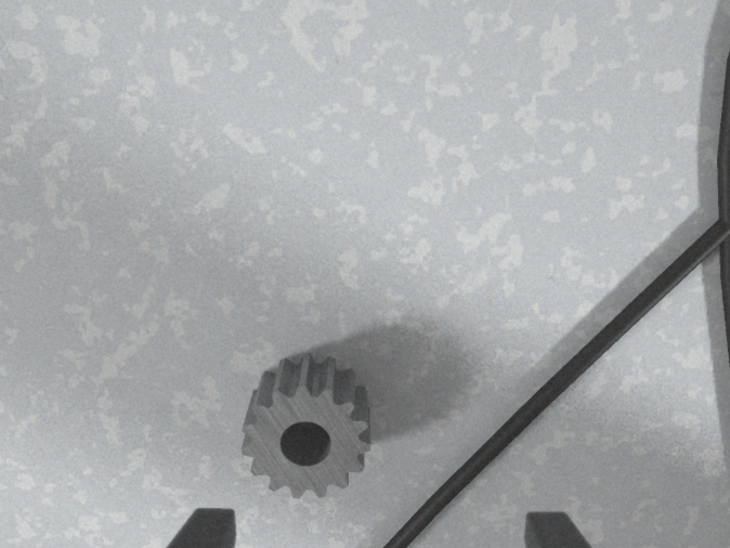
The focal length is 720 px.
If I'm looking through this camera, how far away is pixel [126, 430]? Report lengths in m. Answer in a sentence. The range from the camera to pixel [126, 430] is 0.209 m.
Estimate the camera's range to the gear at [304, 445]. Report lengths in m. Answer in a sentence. Measured from the camera, the gear at [304, 445] is 0.200 m away.
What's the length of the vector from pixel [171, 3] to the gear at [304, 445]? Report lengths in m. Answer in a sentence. From pixel [171, 3] to the gear at [304, 445] it is 0.119 m.
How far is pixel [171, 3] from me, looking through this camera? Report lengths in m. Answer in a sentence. Judging by eye, pixel [171, 3] is 0.173 m from the camera.
